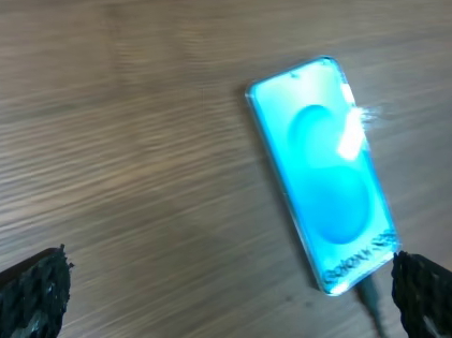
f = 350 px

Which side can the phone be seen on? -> Right.
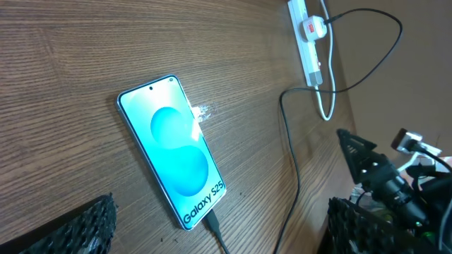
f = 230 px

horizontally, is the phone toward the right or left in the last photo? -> Left.
